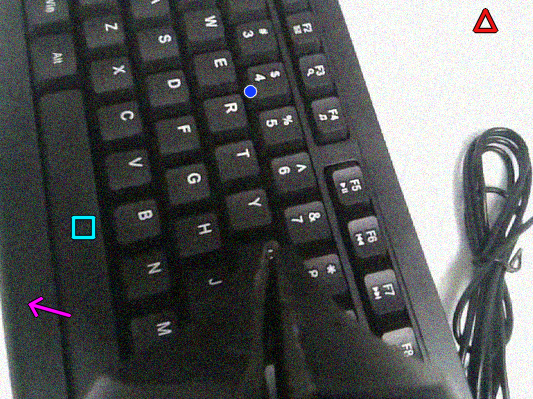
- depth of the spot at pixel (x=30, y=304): 0.134m
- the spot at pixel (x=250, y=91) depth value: 0.155m
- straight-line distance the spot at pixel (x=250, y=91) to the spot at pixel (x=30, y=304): 0.104m
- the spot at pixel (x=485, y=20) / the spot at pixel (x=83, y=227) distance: 0.199m
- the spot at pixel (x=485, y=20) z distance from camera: 0.198m
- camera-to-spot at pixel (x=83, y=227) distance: 0.139m
